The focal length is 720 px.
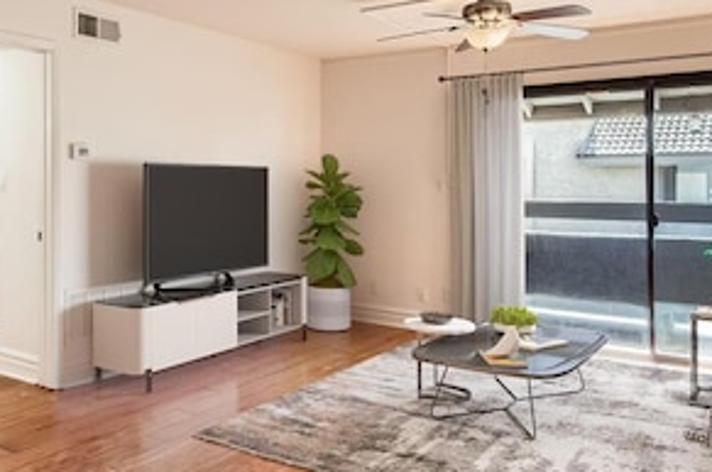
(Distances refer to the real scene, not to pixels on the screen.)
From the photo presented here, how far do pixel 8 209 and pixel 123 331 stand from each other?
3.97 ft

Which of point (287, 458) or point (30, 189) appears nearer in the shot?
point (287, 458)

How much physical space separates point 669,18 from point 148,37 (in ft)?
12.8

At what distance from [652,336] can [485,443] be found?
109 inches

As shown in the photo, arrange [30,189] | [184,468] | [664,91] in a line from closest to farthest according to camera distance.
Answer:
[184,468]
[30,189]
[664,91]

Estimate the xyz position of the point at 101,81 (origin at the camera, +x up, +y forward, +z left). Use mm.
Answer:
(1068, 4663, 1770)

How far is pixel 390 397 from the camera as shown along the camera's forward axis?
4673 mm

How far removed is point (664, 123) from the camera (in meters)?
6.08

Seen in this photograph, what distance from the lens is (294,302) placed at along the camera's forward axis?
6451mm

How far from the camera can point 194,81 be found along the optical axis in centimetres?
551

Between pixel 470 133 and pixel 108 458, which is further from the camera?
pixel 470 133

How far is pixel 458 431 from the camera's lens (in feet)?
13.5

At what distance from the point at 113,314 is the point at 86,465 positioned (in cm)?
141

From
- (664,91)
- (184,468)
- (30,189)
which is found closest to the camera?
(184,468)

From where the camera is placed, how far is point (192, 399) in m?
4.49

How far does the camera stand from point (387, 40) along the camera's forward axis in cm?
624

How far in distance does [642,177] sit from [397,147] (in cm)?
204

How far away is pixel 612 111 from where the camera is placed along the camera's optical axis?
626 cm

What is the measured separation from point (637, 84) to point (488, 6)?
88.2 inches

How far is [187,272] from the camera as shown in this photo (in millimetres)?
5216

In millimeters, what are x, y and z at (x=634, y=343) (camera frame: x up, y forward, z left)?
(-809, 6291, -2115)

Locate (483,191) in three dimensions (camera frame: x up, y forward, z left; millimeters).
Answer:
(407, 6506, -1041)

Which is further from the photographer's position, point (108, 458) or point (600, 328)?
point (600, 328)
